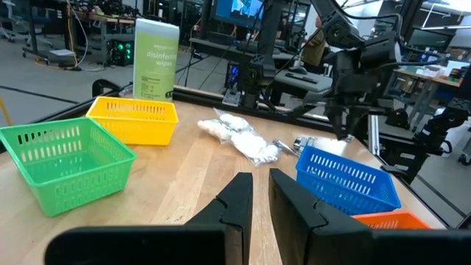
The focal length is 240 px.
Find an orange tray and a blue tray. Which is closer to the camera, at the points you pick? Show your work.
Orange tray: at (394, 220), depth: about 31.7 cm
Blue tray: at (341, 176), depth: about 44.7 cm
Compare the depths: 31.7 < 44.7
Closer to the camera: orange tray
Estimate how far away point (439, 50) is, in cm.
358.3
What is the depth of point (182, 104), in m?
0.720
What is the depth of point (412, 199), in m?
0.471
